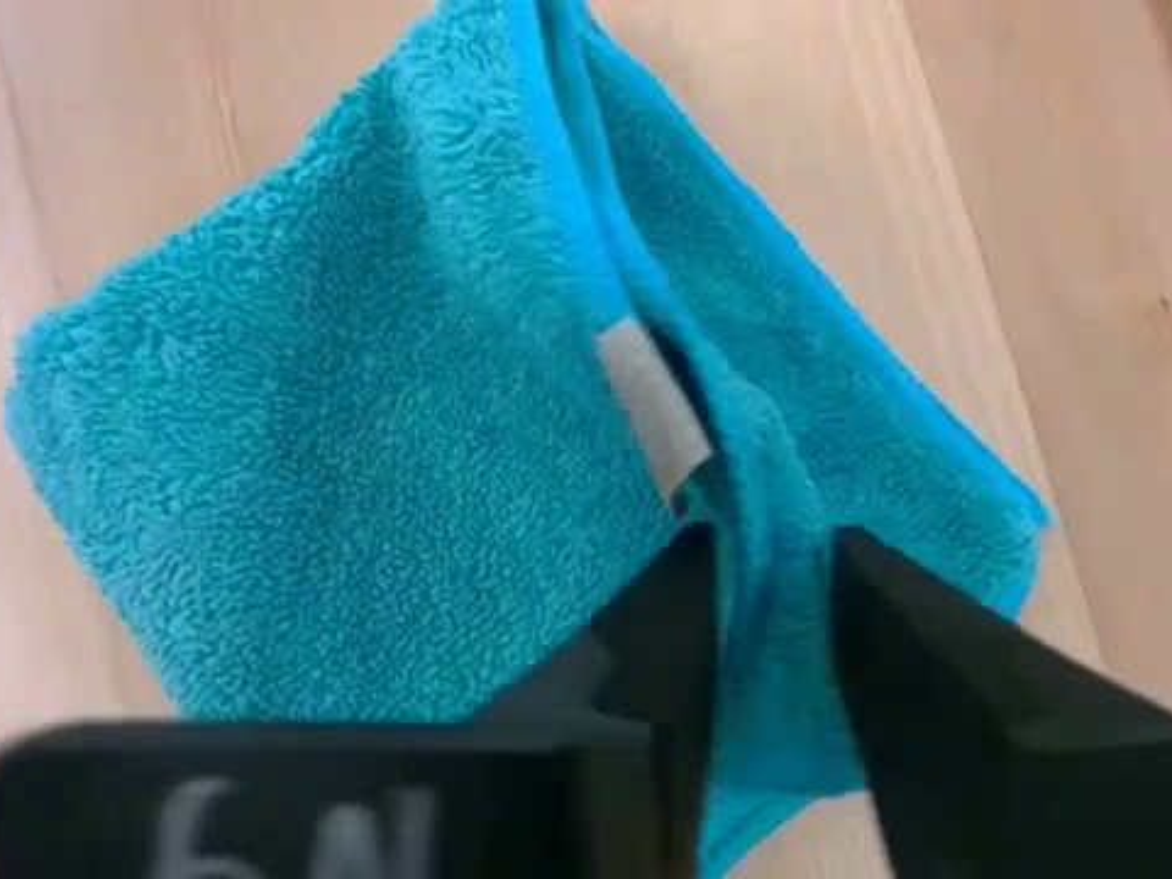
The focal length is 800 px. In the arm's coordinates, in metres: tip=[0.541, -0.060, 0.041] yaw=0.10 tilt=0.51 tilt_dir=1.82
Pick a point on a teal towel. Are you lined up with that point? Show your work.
Teal towel: at (345, 440)
Spot straight below the gripper: (779, 578)
Gap right in the picture: about -0.070 m
Gap up in the picture: about 0.021 m
Picture right, in the arm's axes = (cos(yaw), sin(yaw)) = (cos(0.10), sin(0.10)) = (0.995, 0.100)
Picture up, in the arm's axes = (-sin(yaw), cos(yaw)) = (-0.100, 0.995)
Move = gap right * picture right + gap up * picture up = -0.070 * (0.995, 0.100) + 0.021 * (-0.100, 0.995) = (-0.072, 0.014) m
Goal = tip + move = (0.541, -0.060) + (-0.072, 0.014) = (0.469, -0.046) m
Distance to move = sqrt((-0.072)^2 + 0.014^2) = 0.073 m
Lined up (within 0.02 m)? 0.073 >= 0.02, so no
